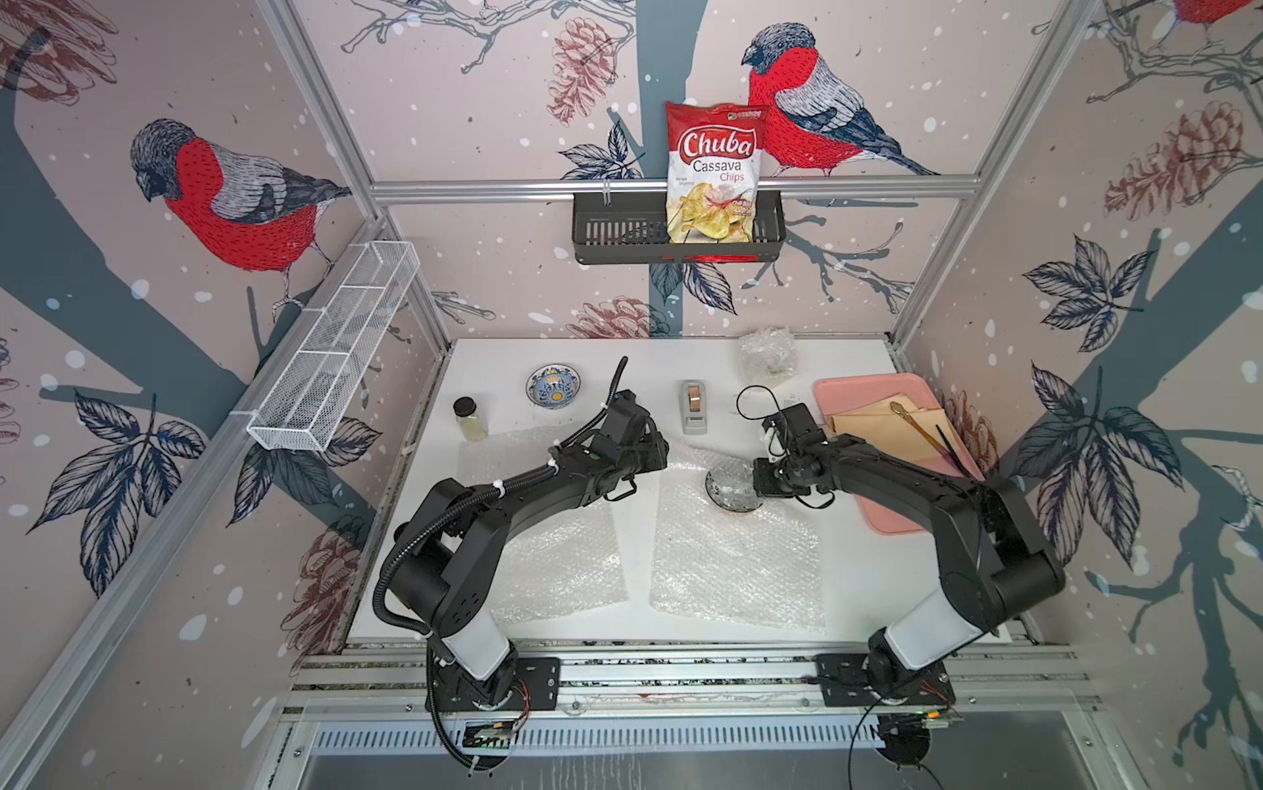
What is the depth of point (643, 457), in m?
0.81
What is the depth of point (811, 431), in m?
0.75
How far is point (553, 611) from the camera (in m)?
0.81
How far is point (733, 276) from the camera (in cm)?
115.1
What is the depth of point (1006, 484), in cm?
48.9
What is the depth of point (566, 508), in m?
0.61
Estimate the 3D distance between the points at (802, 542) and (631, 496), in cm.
34.8
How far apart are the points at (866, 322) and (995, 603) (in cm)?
89.1
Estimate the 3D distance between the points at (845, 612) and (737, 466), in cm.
30.3
